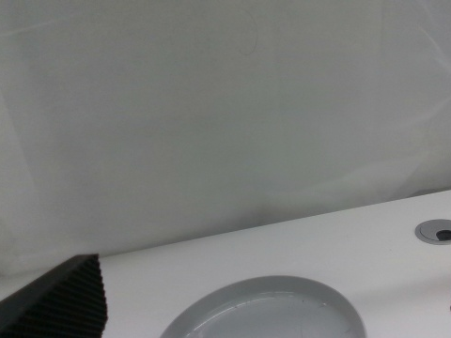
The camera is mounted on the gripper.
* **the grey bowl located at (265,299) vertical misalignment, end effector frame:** down by 209 mm
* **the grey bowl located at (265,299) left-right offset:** left by 8 mm
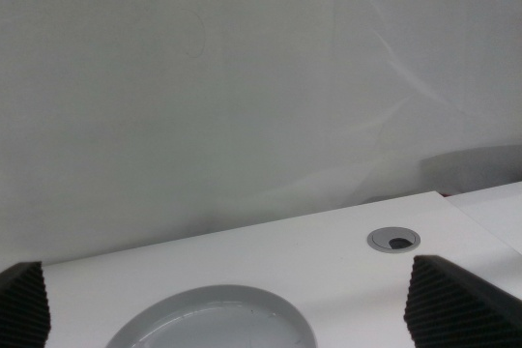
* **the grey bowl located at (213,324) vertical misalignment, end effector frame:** down by 209 mm
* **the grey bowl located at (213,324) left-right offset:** left by 7 mm
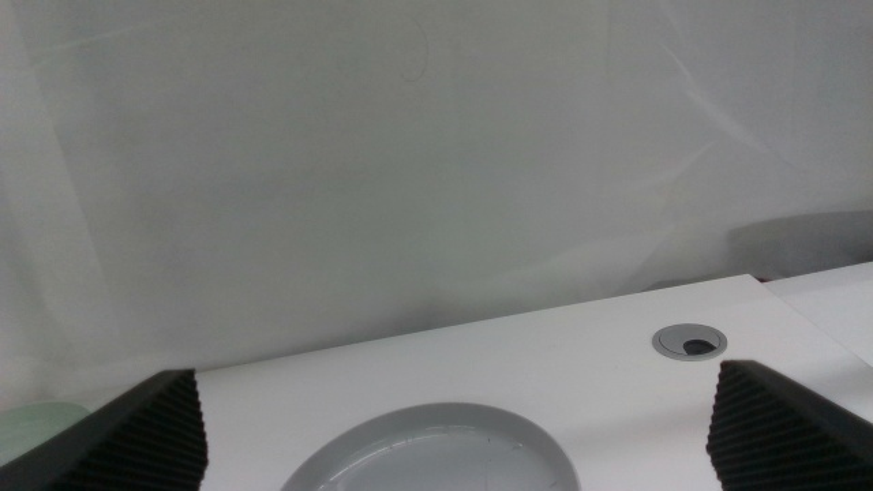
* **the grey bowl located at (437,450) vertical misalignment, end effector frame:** down by 210 mm
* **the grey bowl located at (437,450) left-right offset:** left by 7 mm
